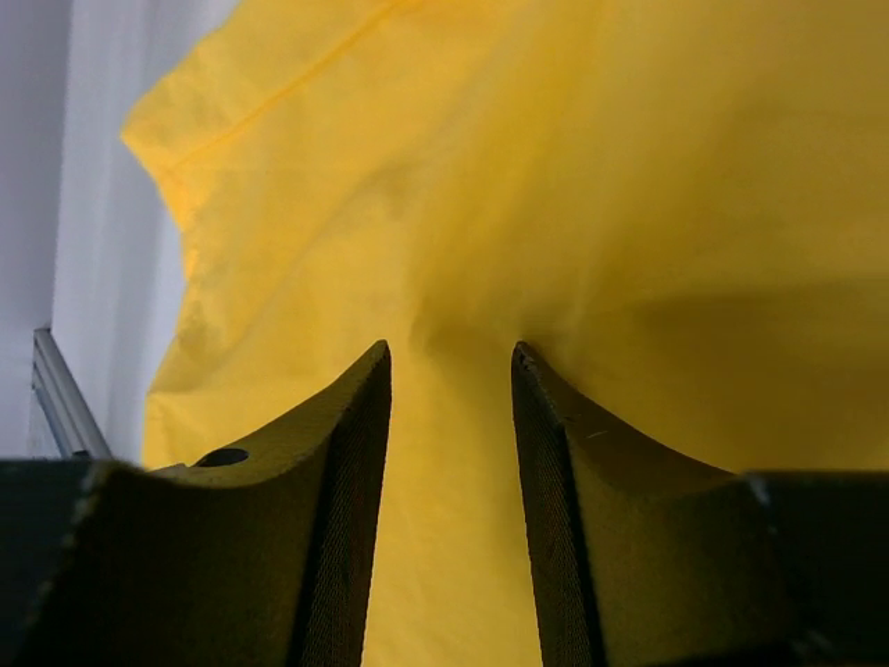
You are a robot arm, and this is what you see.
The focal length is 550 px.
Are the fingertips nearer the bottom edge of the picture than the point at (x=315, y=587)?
No.

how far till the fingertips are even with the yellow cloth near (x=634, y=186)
Close to 2.4 cm.

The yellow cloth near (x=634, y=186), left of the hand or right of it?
For the yellow cloth near (x=634, y=186), it's right.

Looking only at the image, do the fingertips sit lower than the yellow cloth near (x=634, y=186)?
Yes.

